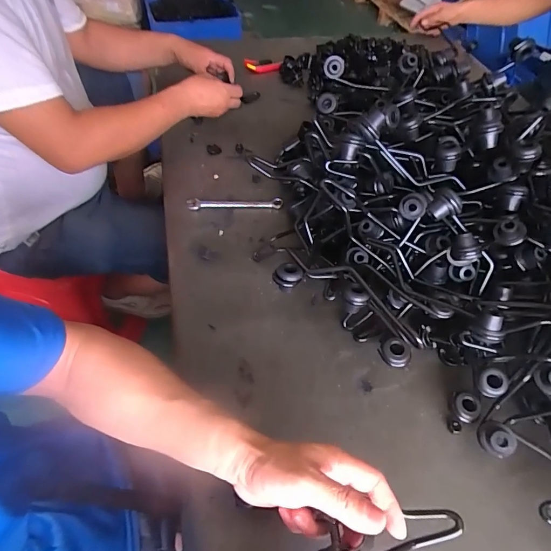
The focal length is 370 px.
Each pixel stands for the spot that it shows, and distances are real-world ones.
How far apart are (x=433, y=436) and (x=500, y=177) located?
33.5 cm

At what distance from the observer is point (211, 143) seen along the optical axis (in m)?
0.76

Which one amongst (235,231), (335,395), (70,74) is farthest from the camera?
(70,74)

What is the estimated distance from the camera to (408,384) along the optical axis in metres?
0.47

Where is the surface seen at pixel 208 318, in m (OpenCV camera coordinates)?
(-0.091, 0.059, 0.507)

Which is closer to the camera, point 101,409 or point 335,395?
point 101,409

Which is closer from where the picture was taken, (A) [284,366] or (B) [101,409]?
(B) [101,409]

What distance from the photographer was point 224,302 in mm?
526

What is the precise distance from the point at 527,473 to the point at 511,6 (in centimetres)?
136.9

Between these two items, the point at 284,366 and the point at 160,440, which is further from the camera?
the point at 284,366

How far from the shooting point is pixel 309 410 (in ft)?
1.44

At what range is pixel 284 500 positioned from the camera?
0.934 ft

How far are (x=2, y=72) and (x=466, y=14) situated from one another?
50.74 inches

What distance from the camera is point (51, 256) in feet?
2.51

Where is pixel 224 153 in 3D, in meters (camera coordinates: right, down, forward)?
(-0.103, -0.248, 0.748)

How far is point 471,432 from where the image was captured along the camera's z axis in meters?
0.43

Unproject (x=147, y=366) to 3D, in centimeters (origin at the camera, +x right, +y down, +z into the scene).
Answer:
(-12.5, 8.9, 36.1)

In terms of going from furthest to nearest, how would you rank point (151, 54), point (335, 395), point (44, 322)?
point (151, 54)
point (335, 395)
point (44, 322)

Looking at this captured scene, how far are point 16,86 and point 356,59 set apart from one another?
73.4 centimetres

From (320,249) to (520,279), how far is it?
26.3cm

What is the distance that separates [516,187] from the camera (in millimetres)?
456

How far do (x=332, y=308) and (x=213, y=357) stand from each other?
0.596ft

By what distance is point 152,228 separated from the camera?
78.4cm
